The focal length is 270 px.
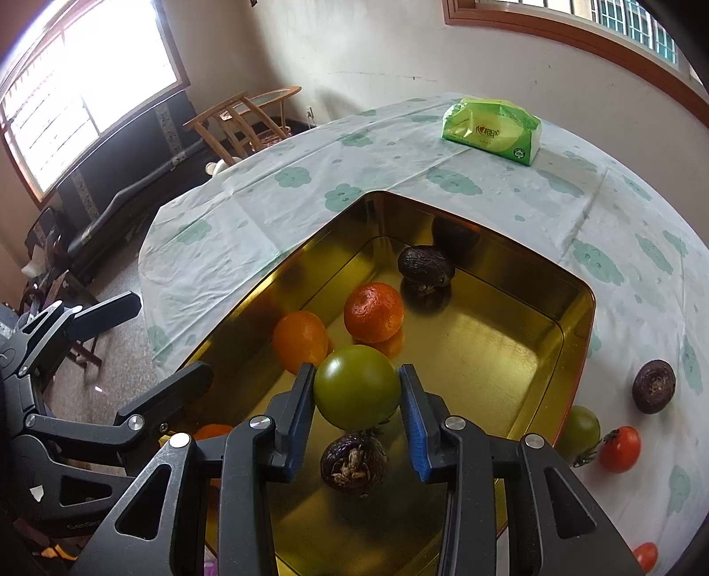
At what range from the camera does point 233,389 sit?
0.567 ft

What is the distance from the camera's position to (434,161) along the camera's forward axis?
300 mm

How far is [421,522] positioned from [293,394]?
0.11 metres

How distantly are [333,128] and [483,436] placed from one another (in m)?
0.50

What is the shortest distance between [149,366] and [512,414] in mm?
1341

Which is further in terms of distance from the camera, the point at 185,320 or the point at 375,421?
the point at 185,320

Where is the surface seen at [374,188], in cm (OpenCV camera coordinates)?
(2.1, -12.1, 27.9)

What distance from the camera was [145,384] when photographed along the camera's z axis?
908 mm

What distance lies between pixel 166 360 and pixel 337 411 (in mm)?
190

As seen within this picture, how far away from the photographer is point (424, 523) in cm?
10.9

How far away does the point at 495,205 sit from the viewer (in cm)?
23.9

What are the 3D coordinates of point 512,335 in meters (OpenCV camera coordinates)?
(0.107, 0.024, 0.163)

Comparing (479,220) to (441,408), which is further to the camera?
(479,220)

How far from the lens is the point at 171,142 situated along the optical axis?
1.66 m

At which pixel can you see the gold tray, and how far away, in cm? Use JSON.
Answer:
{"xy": [572, 350], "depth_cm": 11.9}

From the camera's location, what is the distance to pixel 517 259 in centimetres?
15.0

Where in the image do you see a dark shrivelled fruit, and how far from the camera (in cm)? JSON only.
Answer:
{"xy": [353, 461], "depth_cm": 11.8}

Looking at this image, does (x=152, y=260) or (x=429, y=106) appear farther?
(x=429, y=106)

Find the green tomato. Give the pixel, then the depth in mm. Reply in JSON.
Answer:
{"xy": [356, 388], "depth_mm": 98}

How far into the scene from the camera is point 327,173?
0.32 m
